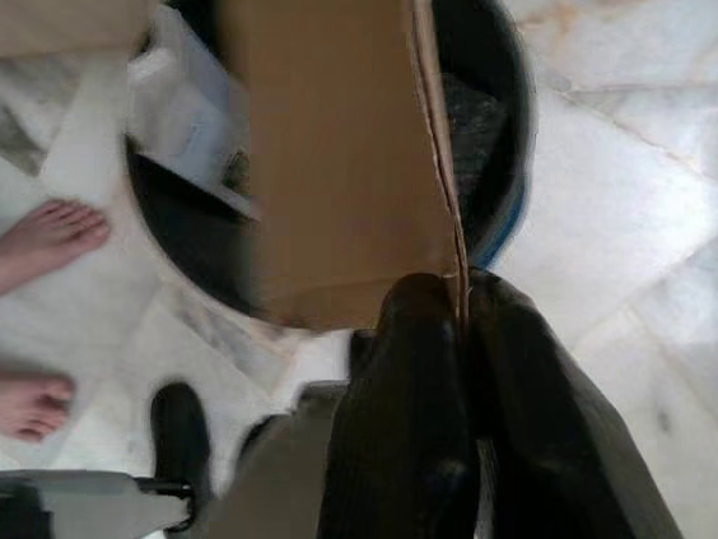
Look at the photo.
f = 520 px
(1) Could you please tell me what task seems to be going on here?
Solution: The gripper seems to be holding a flat brown piece over a round, dark container, perhaps to drop it in or lift it out.
(2) How much is the distance from the bin @ (494, 65) to the spot at pixel (78, 182) (cm)?
Solution: It comes to 57.9 cm.
(3) Is it the bin @ (494, 65) or the spot at pixel (662, 301) that's farther from the camera?
Solution: the spot at pixel (662, 301)
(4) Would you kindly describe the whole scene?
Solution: Seen from above, a gripper with black fingers holds a flat brown piece of cardboard over a round, dark container with a whitish object inside. The floor is pale with marble-like veining and angular pieces, and someone's bare feet are visible at the left. The picture is somewhat blurry.
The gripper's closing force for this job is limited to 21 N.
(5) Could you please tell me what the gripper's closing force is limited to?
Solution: The gripper's closing force is limited to 21 N.
(6) Is it the spot at pixel (88, 293) or the spot at pixel (187, 38) that's closer to the camera?
Solution: The spot at pixel (187, 38) is nearer the lens.
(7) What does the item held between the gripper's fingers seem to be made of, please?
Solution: Brown corrugated cardboard
